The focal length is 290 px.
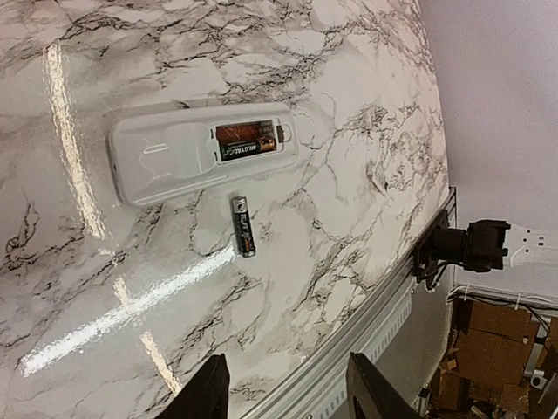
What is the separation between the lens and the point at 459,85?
0.536 m

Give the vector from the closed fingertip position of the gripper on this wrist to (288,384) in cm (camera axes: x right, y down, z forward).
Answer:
(0.2, 11.2, 16.4)

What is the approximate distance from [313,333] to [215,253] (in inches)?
5.73

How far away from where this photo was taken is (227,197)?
0.197 meters

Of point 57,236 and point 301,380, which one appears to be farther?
point 301,380

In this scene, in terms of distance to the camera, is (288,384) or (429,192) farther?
(429,192)

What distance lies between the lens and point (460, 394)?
2126 mm

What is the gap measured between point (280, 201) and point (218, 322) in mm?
104

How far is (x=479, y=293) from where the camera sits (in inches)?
25.87

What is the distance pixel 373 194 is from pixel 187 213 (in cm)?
23.4

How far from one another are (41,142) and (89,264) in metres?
0.070

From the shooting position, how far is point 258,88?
0.208 m

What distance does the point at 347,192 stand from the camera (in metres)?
0.298

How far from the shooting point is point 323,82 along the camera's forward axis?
26.1 cm

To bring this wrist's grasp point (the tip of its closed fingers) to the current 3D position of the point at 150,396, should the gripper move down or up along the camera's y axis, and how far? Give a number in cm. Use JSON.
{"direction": "down", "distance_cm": 6.9}

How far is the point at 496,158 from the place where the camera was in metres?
0.544

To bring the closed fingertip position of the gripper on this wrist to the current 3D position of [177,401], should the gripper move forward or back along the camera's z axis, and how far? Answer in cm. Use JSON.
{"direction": "back", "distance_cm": 3.1}

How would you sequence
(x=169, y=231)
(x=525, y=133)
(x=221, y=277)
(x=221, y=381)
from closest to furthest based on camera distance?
(x=221, y=381) → (x=169, y=231) → (x=221, y=277) → (x=525, y=133)

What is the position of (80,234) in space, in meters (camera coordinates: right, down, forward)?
(-0.108, 0.010, 0.131)

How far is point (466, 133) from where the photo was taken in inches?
22.43

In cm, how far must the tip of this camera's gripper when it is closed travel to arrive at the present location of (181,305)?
10.8

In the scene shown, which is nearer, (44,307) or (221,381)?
(221,381)

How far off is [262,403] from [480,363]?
2576 mm

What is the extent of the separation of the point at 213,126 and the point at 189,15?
8.6cm

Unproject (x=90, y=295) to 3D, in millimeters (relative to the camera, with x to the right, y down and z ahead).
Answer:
(-108, 44, 135)

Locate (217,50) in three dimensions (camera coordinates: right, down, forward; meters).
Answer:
(-0.047, -0.115, 0.179)

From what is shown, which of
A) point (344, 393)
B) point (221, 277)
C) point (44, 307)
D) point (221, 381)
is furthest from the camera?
point (344, 393)
